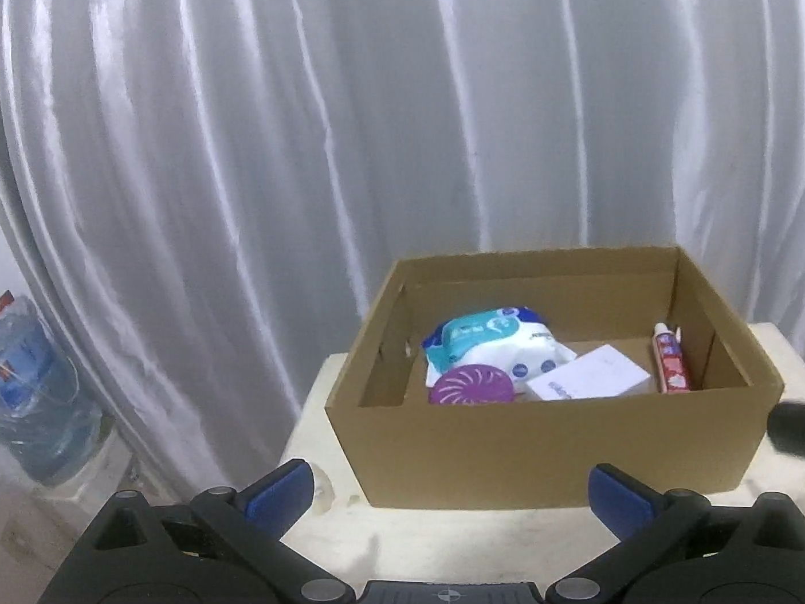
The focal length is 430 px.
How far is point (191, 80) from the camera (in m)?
0.393
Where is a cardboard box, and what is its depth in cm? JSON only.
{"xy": [542, 446], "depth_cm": 25.1}
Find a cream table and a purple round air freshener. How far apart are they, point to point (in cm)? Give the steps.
Cream table: at (467, 538), depth ≈ 29.8 cm
Purple round air freshener: at (471, 387), depth ≈ 33.7 cm
Gap in the image plane ≈ 10.9 cm
Depth gap = 33.7 − 29.8 = 3.9 cm
Distance = √(gap in the image plane² + depth gap²) = √(10.9² + 3.9²) = 11.6 cm
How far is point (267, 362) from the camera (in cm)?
66.5
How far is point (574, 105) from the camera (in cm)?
47.9
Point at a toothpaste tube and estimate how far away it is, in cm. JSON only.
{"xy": [671, 360], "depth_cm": 35.0}
